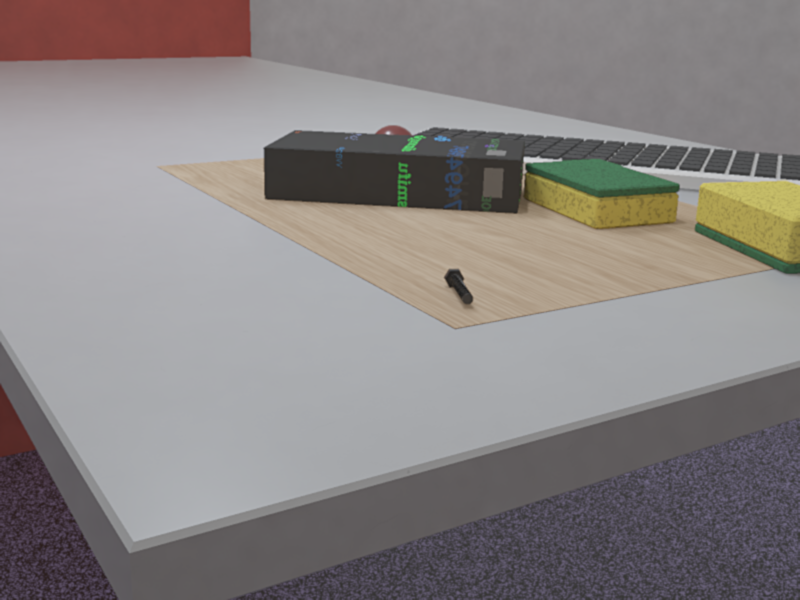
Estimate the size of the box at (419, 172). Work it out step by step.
Real span: about 18.4 cm
Edge pixels: (264, 165), (522, 177)
Span in the image = sqrt((522 - 264)^2 + (177 - 165)^2) = 258 px
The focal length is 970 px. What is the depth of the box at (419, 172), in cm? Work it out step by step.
Distance = focal length * real span / span in the image = 970 * 18.4 / 258 = 69.2 cm
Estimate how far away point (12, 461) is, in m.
1.927
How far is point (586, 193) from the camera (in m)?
0.645
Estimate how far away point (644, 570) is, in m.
1.617
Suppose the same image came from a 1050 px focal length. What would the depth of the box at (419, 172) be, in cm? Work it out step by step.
Distance = focal length * real span / span in the image = 1050 * 18.4 / 258 = 74.9 cm
